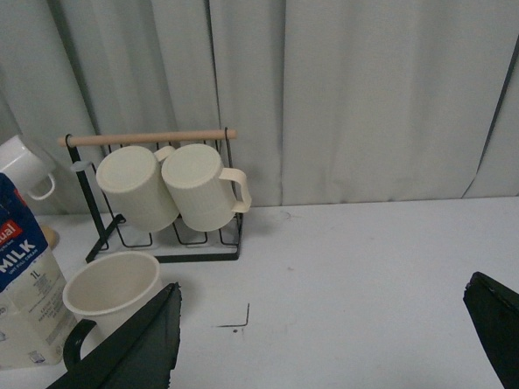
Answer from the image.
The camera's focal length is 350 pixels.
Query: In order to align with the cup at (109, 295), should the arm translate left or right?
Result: left
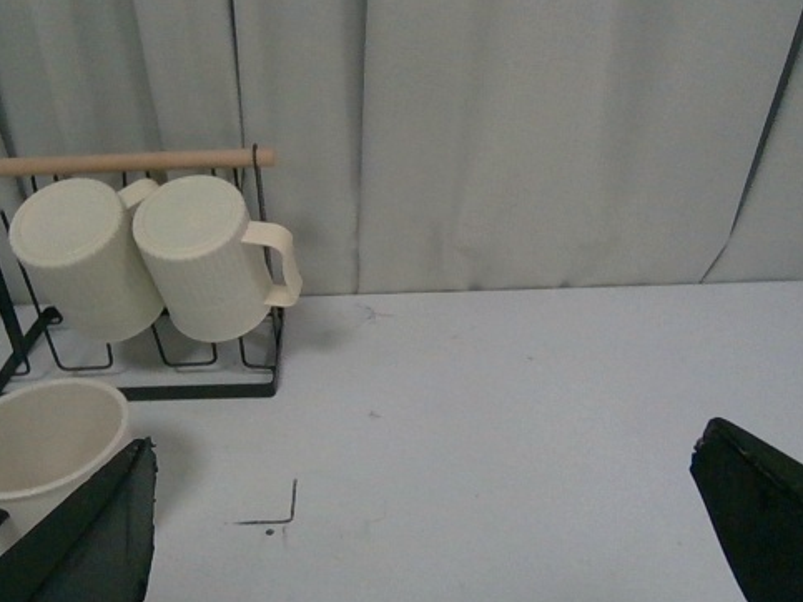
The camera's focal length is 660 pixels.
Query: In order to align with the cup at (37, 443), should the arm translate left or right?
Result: left
